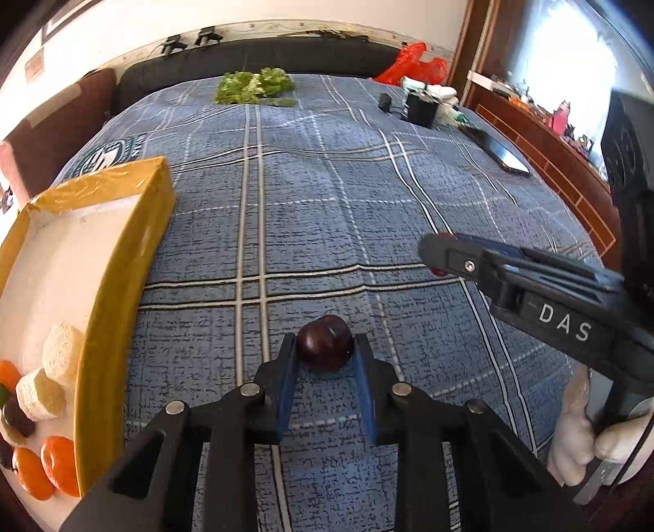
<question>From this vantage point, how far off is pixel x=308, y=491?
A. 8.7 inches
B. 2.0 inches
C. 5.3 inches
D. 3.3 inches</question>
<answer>D</answer>
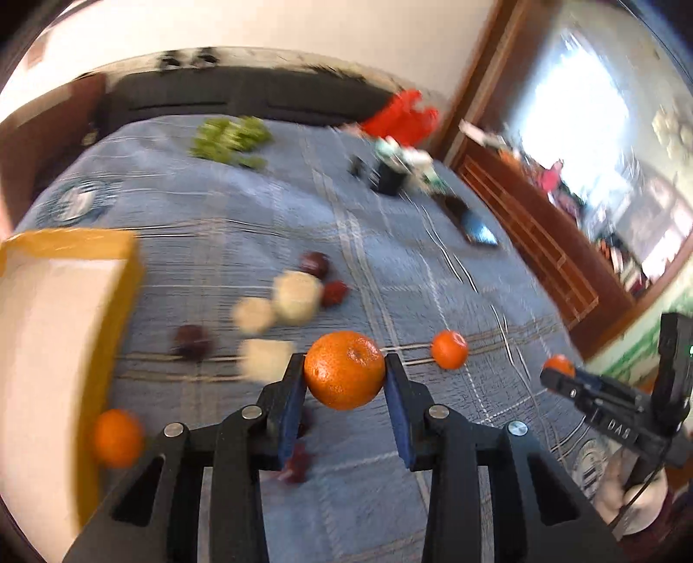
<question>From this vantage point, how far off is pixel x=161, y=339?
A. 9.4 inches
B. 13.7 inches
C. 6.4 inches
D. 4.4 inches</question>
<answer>C</answer>
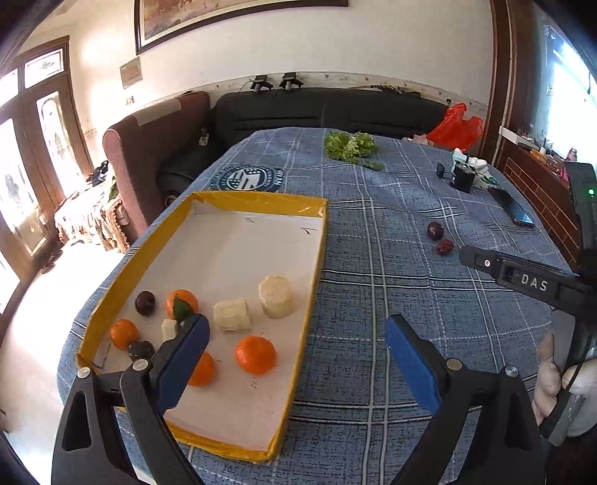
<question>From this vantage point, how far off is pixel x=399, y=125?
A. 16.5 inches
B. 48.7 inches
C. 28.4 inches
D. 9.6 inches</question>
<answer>B</answer>
